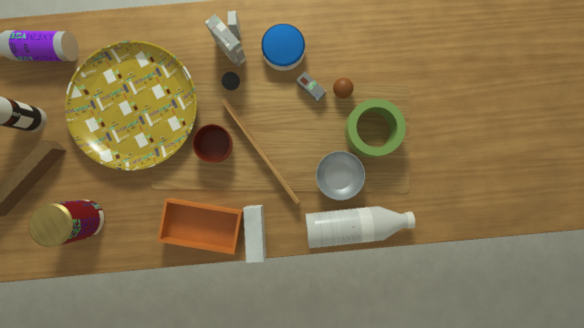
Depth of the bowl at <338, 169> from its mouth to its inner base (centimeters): 2.7
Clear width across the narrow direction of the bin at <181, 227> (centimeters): 6.9
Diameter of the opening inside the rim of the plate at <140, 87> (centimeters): 24.6
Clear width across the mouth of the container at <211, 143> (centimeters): 6.8
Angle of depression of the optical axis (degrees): 87
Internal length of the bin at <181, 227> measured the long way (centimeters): 13.5
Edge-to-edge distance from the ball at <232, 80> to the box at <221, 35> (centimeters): 1.7
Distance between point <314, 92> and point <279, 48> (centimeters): 10.7
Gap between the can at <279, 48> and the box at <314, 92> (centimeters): 2.3
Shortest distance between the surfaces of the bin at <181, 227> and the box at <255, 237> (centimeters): 0.7
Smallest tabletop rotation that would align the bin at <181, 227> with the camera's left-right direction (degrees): 10
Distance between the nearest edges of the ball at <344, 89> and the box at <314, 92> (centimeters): 1.4
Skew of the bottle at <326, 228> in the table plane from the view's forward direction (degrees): 83
